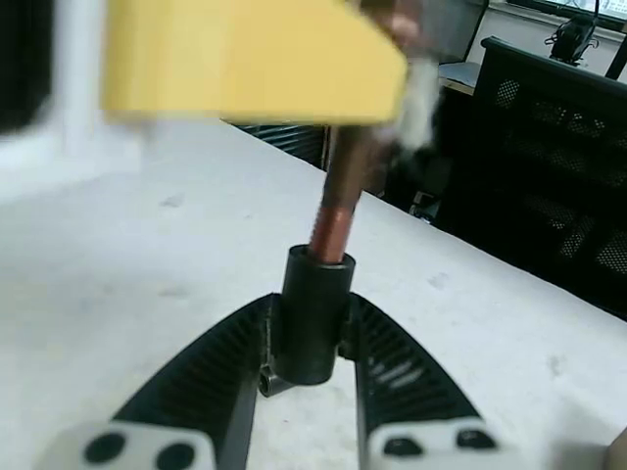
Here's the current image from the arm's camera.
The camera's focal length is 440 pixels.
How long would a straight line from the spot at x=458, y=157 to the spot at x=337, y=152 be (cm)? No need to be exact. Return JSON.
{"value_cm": 53}
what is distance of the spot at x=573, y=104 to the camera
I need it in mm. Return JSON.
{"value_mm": 454}
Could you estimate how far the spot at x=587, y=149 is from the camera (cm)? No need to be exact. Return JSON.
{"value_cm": 47}
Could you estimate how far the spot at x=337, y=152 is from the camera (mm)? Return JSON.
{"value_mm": 115}
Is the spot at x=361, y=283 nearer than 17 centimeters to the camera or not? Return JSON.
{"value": false}
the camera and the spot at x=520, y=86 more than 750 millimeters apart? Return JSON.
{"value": false}
